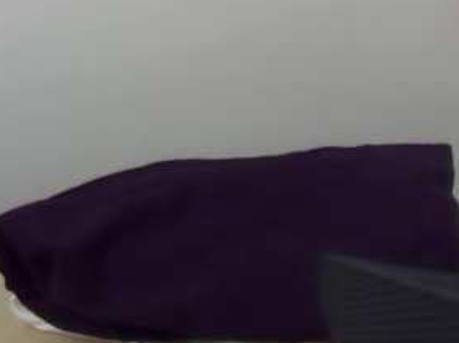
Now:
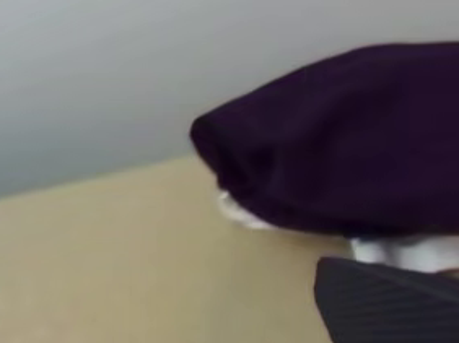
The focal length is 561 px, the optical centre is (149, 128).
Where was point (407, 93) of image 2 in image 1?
[193, 205]
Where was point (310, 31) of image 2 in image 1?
[123, 145]
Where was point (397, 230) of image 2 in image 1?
[175, 335]
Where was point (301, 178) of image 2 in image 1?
[80, 282]
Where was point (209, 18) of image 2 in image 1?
[25, 127]
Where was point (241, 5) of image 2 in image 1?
[57, 116]
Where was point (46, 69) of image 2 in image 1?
out of view
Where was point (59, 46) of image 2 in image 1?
out of view
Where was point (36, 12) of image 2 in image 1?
out of view
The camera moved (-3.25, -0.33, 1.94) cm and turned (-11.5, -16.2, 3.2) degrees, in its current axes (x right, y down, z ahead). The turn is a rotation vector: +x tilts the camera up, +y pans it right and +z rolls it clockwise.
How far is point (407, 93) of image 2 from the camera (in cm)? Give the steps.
Same point in image 1: (193, 205)
Lens distortion: too large to triangulate
Estimated depth ≈ 33.9 cm
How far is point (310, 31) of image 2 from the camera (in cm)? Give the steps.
Same point in image 1: (123, 145)
Lens distortion: too large to triangulate
Estimated depth ≈ 63.0 cm
